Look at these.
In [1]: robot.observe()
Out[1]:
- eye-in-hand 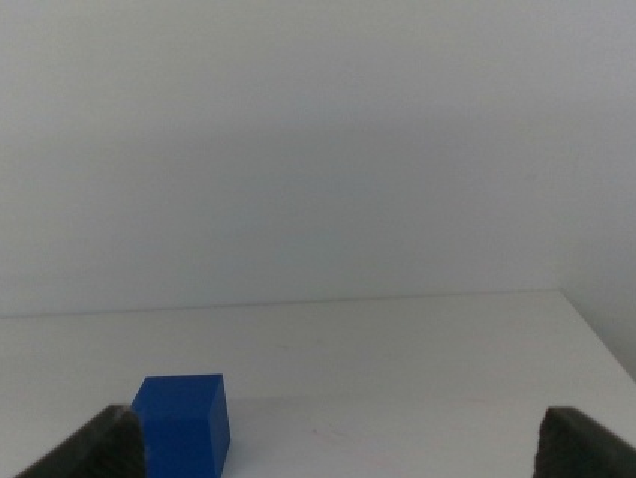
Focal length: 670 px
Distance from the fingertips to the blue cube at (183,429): 290mm.
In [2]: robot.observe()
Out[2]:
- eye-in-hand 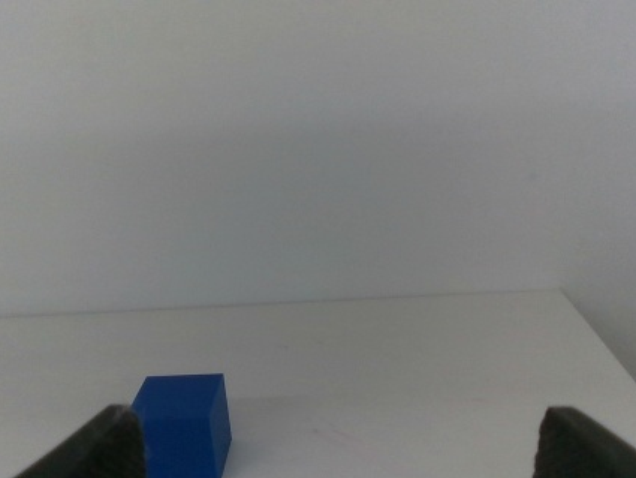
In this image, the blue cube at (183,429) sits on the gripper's left.
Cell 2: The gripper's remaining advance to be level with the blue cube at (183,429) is 236mm.
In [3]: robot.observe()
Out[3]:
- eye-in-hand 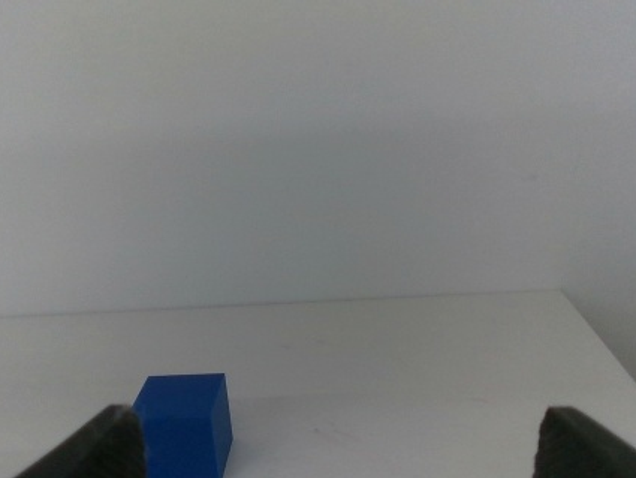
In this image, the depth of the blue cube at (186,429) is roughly 395mm.
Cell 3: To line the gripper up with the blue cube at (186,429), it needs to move 75mm to the left.
